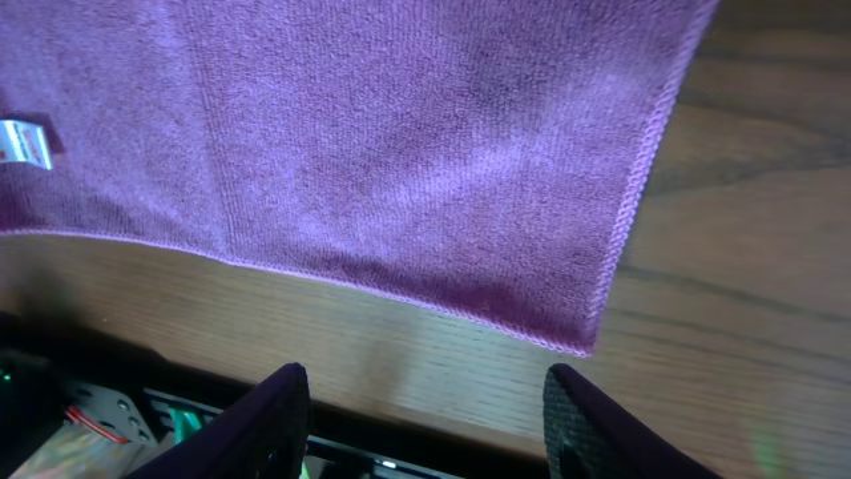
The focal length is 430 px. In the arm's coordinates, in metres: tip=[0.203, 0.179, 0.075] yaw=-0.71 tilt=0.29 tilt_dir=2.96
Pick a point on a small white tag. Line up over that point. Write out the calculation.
Small white tag: pixel (21, 135)
Spot straight below the gripper: (478, 208)
Error right in the picture ≈ -0.224 m
Error up in the picture ≈ 0.011 m
Picture right, in the arm's axes = (cos(yaw), sin(yaw)) = (cos(-0.71), sin(-0.71)) = (0.758, -0.652)
Picture up, in the arm's axes = (-sin(yaw), cos(yaw)) = (0.652, 0.758)
Move = error right · picture right + error up · picture up = -0.224 · (0.758, -0.652) + 0.011 · (0.652, 0.758) = (-0.163, 0.154) m
New position = tip + move = (0.203, 0.179) + (-0.163, 0.154) = (0.040, 0.333) m
Length of the move = √((-0.163)² + 0.154²) = 0.224 m
Lined up already (within 0.02 m)? 0.224 ≥ 0.02, so no
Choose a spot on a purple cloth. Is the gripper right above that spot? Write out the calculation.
Purple cloth: pixel (394, 148)
Spot straight below the gripper: (478, 208)
Error right in the picture ≈ -0.033 m
Error up in the picture ≈ 0.022 m
Picture right, in the arm's axes = (cos(yaw), sin(yaw)) = (cos(-0.71), sin(-0.71)) = (0.758, -0.652)
Picture up, in the arm's axes = (-sin(yaw), cos(yaw)) = (0.652, 0.758)
Move = error right · picture right + error up · picture up = -0.033 · (0.758, -0.652) + 0.022 · (0.652, 0.758) = (-0.011, 0.038) m
New position = tip + move = (0.203, 0.179) + (-0.011, 0.038) = (0.192, 0.217) m
Length of the move = √((-0.011)² + 0.038²) = 0.040 m
Lined up (within 0.02 m)? 0.040 ≥ 0.02, so no
